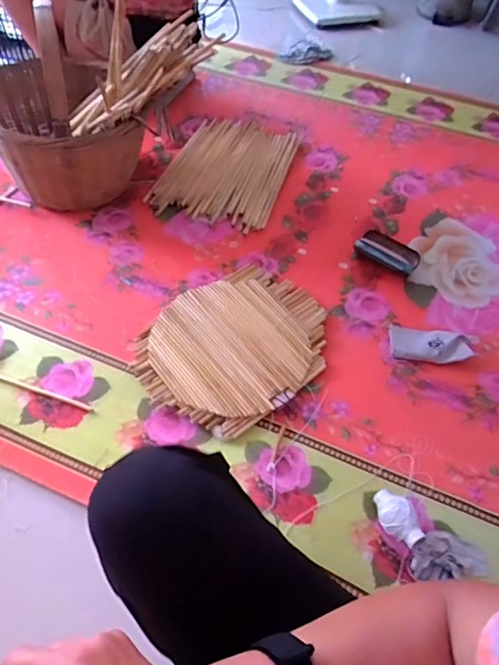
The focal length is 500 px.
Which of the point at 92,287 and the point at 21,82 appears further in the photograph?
the point at 21,82

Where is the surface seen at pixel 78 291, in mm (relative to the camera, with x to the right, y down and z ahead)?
(-394, -94, 1143)

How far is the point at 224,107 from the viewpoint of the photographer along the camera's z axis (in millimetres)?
1634

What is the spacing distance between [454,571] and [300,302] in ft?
1.957

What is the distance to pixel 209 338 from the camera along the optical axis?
1.067 m

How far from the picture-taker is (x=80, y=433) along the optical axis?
938 mm

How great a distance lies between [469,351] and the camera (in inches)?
42.39

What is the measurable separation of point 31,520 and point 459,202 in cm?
124.9

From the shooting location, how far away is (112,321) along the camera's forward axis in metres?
1.098

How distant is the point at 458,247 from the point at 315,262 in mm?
370

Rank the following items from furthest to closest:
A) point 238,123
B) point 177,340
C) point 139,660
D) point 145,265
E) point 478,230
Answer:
point 238,123 → point 478,230 → point 145,265 → point 177,340 → point 139,660

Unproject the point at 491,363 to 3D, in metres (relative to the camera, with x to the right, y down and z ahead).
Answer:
(0.526, 0.068, 1.082)

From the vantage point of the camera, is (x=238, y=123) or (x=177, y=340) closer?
(x=177, y=340)

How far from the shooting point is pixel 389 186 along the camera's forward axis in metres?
1.351

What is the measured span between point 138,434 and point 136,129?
2.368 feet

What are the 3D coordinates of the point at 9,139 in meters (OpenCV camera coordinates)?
(-0.540, -0.434, 1.119)

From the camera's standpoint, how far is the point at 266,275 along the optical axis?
3.807 ft

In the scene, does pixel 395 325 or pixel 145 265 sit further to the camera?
pixel 145 265

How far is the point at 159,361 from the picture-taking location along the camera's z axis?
1010 mm

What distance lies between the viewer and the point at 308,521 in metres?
0.829

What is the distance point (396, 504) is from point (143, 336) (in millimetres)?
593

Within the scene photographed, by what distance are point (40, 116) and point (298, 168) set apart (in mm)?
731

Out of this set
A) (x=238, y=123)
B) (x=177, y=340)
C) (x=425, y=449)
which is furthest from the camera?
(x=238, y=123)
